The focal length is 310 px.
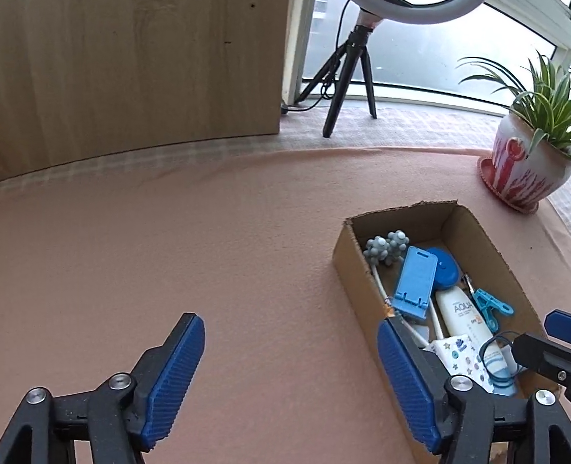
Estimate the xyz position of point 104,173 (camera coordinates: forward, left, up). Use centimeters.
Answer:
(39.5, 26.2, 8.4)

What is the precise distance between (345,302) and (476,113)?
75.3 centimetres

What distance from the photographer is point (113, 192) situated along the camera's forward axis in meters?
0.373

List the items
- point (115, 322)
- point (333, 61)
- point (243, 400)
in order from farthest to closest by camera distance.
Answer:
point (333, 61) > point (115, 322) > point (243, 400)

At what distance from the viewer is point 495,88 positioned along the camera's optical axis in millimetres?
724

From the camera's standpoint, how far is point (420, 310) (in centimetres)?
27.9

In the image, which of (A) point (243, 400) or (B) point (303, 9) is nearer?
(A) point (243, 400)

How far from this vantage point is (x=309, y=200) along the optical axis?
401mm

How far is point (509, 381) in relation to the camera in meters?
0.221

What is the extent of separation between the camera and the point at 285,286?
31.8cm

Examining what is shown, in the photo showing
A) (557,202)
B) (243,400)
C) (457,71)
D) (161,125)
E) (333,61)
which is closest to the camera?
(243,400)

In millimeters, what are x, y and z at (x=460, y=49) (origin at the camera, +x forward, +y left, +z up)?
(611, -444, 469)

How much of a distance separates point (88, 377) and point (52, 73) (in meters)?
0.395

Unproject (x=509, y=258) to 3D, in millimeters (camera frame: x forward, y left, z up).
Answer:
(381, -333, -39)

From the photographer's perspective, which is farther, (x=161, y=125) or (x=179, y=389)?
(x=161, y=125)

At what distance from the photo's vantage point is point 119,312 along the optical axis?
27.3 centimetres

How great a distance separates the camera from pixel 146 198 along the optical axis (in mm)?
373

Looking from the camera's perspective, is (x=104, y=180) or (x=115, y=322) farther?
(x=104, y=180)

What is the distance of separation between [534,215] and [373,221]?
41.1cm

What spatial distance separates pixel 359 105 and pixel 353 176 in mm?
256

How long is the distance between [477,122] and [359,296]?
2.256ft

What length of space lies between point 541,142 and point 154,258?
1.852ft

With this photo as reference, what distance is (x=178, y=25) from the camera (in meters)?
0.337
